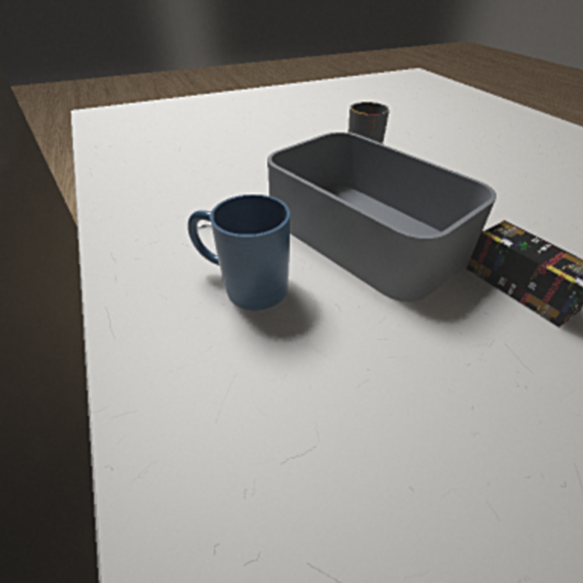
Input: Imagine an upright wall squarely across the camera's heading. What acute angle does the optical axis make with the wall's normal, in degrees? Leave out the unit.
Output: 43
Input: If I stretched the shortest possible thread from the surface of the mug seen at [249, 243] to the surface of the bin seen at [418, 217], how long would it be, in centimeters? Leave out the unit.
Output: 5.6
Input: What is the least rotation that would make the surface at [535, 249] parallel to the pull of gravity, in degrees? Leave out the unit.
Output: 89
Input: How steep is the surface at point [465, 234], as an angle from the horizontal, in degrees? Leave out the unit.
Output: 90
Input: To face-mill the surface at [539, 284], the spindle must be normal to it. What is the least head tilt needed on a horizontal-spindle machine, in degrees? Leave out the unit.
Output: 0
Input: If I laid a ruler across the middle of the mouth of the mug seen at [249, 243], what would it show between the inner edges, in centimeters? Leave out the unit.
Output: 6.5
